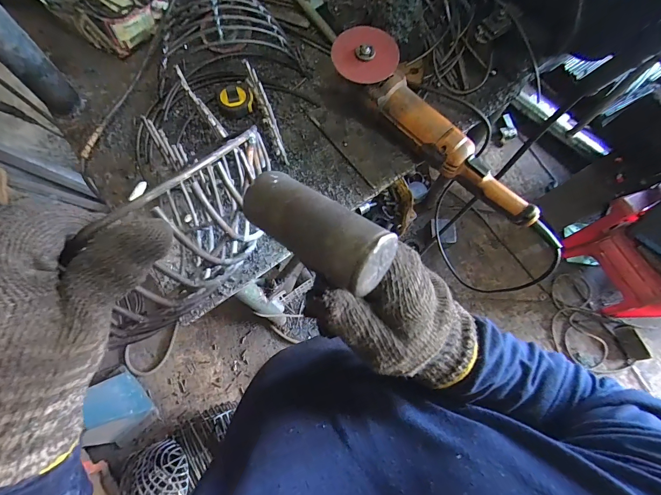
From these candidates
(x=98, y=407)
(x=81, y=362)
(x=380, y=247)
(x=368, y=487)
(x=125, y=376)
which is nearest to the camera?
(x=380, y=247)

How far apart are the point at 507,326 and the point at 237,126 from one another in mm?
1318

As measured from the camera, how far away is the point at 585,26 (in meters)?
0.532

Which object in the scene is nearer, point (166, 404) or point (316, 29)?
point (316, 29)

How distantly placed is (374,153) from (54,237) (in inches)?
18.11

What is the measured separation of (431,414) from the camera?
0.862 ft

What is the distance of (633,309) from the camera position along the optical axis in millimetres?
1225

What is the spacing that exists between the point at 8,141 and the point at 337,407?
51.73 inches

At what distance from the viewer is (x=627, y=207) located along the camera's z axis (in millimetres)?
1122

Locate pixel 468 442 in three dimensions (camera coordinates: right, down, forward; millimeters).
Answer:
(91, 128, 219)

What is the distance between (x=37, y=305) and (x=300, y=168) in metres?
0.417

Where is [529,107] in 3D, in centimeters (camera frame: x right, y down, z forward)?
(88.9, -62.7, 148.4)

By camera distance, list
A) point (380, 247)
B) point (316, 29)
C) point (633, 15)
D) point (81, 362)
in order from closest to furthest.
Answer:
point (380, 247) < point (81, 362) < point (633, 15) < point (316, 29)

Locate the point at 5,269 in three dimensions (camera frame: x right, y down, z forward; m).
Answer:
(-0.143, 0.010, 0.146)

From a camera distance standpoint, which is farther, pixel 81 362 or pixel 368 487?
pixel 368 487

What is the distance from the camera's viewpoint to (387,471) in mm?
216

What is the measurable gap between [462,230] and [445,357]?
1.261 meters

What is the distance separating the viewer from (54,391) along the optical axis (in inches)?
6.57

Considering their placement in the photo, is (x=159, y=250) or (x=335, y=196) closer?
(x=159, y=250)

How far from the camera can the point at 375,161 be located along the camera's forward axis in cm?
53.9

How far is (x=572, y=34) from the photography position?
0.512m

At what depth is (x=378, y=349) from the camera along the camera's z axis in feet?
0.699

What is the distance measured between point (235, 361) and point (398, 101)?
3.739ft
